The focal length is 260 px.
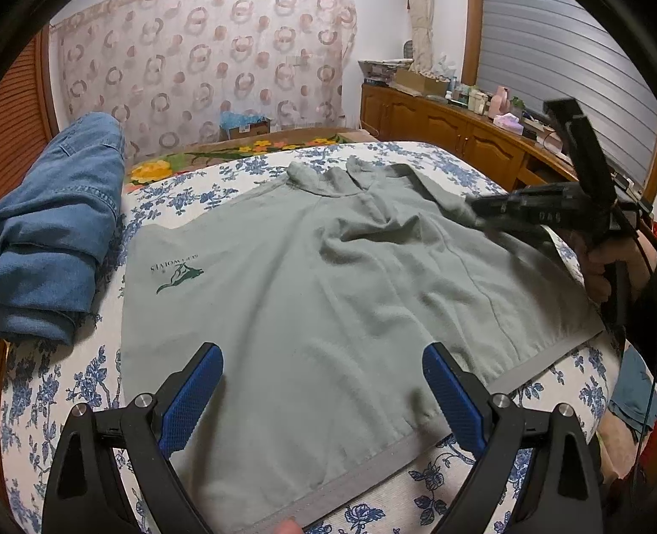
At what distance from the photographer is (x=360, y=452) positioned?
0.318 feet

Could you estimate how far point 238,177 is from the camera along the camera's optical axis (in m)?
0.296

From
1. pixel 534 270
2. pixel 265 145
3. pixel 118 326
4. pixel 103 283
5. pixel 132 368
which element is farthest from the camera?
pixel 265 145

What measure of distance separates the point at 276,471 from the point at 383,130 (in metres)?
2.111

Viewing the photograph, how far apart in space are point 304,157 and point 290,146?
0.917 meters

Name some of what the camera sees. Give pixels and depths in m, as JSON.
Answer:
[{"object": "wooden cabinet", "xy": [455, 131], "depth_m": 1.233}, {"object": "dark logo", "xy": [175, 275], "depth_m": 0.172}, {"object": "waistband", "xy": [370, 471], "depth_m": 0.089}]

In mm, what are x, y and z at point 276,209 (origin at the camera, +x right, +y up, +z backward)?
(-49, 55, -242)

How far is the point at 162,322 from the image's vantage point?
0.146 m

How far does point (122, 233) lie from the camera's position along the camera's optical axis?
0.709 feet

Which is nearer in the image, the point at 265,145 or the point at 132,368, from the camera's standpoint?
the point at 132,368

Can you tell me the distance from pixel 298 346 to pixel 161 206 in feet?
0.772

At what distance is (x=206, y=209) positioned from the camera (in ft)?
0.802

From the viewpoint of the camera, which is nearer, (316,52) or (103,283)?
(103,283)

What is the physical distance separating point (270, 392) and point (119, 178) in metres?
0.243

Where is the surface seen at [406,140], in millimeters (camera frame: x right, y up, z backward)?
(547, 889, -1626)

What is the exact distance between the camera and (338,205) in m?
0.241

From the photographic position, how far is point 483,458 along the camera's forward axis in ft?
0.142

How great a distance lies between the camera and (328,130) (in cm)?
139.9
